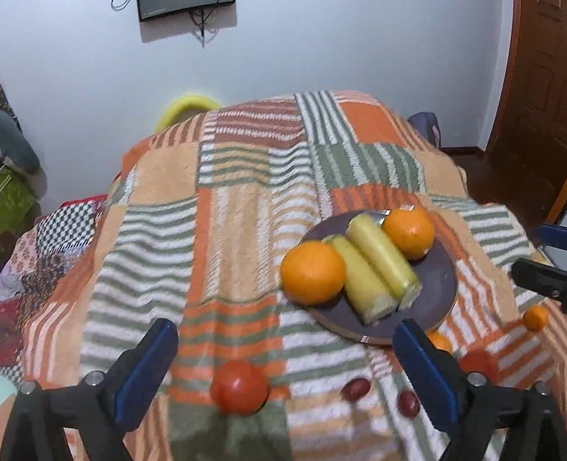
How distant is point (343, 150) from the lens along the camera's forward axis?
0.475 meters

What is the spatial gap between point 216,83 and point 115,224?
3.199 feet

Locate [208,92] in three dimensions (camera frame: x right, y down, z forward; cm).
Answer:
(-33.8, -62.6, 108.8)

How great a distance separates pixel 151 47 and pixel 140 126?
1.240 feet

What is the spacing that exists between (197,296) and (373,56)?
1413 mm

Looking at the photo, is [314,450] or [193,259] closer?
[314,450]

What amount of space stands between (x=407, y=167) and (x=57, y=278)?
837mm

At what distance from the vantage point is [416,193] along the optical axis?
17.40 inches

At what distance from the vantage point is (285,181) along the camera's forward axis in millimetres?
422

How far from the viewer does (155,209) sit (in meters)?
0.387

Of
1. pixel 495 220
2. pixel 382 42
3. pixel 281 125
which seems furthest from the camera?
pixel 382 42

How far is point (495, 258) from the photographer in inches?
11.62

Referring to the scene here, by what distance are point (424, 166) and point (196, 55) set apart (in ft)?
3.371

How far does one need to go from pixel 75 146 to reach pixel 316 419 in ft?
4.734

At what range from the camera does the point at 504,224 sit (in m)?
0.350

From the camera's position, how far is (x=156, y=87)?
992 mm

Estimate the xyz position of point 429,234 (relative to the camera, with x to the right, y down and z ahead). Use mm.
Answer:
(169, 3, 283)

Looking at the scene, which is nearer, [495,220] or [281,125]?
[495,220]

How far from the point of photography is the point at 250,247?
13.37 inches

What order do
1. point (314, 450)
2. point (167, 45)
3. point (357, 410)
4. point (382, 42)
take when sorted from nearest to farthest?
point (314, 450) → point (357, 410) → point (167, 45) → point (382, 42)

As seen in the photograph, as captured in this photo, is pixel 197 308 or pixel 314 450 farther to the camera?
pixel 197 308

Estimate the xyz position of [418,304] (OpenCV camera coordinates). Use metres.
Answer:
(0.146, 0.078, 0.261)

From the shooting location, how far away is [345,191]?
411 mm
